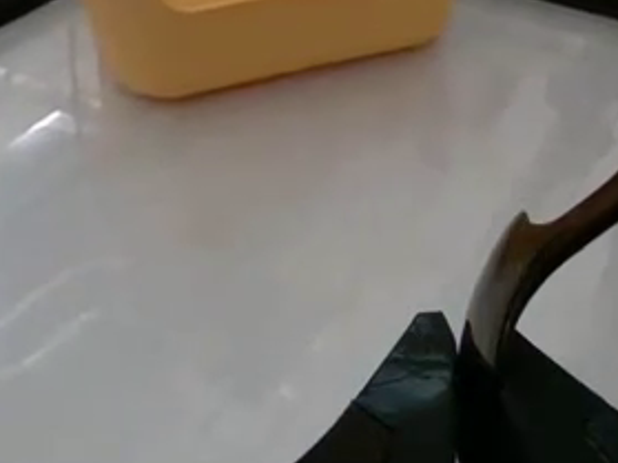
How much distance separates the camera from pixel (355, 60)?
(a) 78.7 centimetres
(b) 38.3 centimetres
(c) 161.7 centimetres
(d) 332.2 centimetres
b

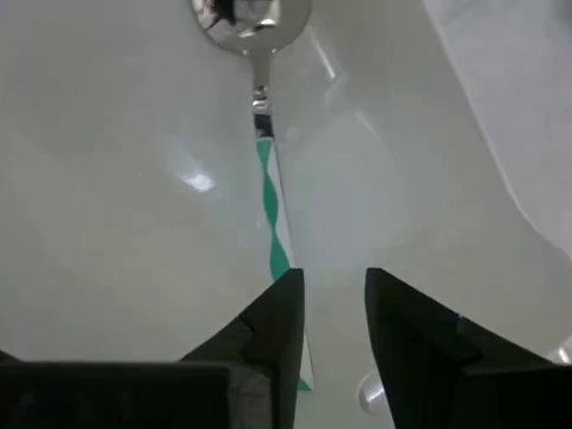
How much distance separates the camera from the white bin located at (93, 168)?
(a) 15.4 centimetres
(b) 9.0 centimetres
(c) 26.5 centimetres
a

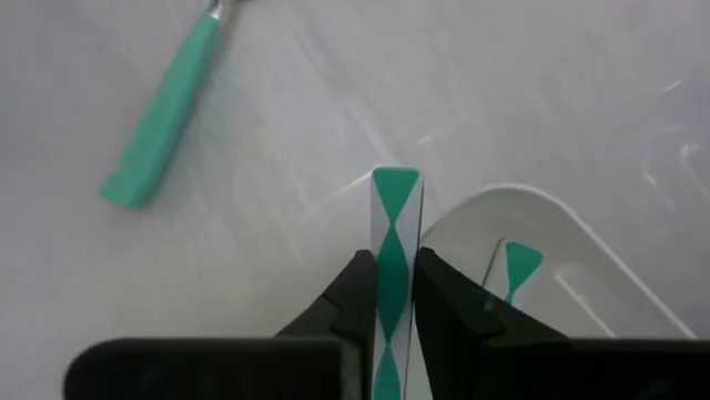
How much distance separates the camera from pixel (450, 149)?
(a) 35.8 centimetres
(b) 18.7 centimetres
b

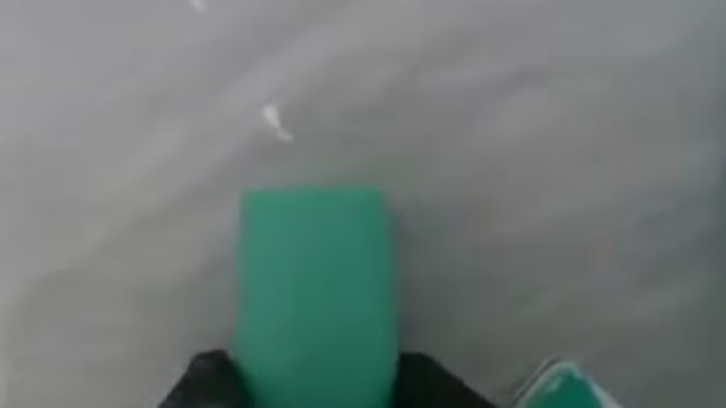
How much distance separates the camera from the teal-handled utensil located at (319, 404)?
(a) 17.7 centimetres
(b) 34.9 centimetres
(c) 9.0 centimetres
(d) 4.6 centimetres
c

